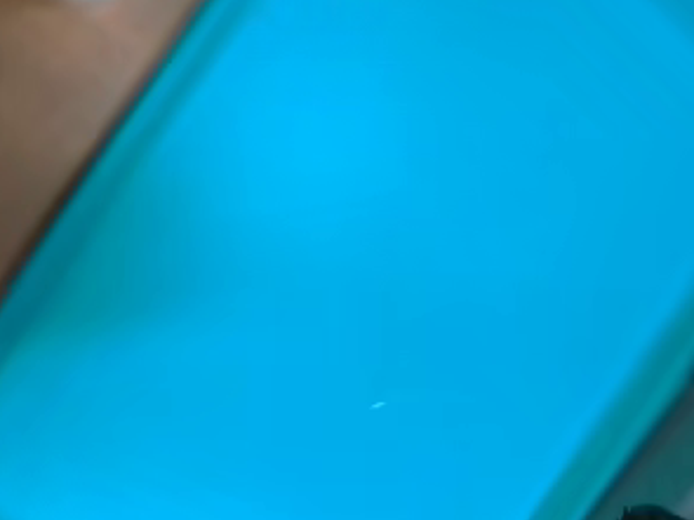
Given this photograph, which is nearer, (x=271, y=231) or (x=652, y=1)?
(x=271, y=231)

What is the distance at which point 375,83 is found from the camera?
35.1cm

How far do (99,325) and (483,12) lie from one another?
0.226 m

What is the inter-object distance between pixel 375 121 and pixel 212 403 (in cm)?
14.9

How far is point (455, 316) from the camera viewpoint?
0.385 meters

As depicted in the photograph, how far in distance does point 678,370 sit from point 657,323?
30mm

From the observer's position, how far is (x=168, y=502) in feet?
1.143

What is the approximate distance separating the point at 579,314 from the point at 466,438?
8.6 cm

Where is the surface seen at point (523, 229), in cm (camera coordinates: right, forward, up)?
(8.5, 39.0, 1.5)

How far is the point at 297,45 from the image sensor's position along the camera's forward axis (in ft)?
1.102

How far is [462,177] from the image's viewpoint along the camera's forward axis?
1.226ft

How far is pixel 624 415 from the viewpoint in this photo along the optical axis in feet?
1.386

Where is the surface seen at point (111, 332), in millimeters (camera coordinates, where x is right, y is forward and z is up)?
(-104, 327, -32)

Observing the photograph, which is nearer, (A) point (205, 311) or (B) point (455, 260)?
(A) point (205, 311)

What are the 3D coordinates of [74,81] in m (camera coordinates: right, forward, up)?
(-0.114, 0.307, 0.075)

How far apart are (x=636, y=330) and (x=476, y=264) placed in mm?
101

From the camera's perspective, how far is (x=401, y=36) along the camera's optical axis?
35.2 centimetres

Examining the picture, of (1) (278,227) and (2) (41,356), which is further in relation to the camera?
(1) (278,227)

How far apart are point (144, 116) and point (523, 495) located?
0.275 m

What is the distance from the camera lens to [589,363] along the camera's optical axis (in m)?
0.415

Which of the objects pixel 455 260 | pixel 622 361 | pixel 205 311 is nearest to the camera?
pixel 205 311

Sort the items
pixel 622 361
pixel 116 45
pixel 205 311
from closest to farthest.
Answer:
pixel 116 45 → pixel 205 311 → pixel 622 361

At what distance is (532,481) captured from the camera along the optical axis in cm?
41.6
